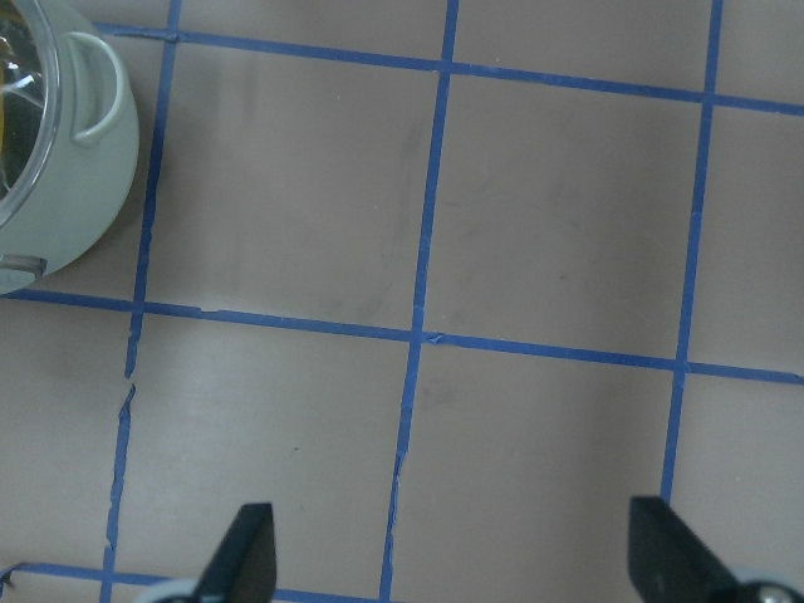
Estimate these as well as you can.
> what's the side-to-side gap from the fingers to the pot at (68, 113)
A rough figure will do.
Left by 24 centimetres
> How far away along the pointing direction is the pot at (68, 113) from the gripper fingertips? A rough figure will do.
24 centimetres
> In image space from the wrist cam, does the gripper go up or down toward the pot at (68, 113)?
Up
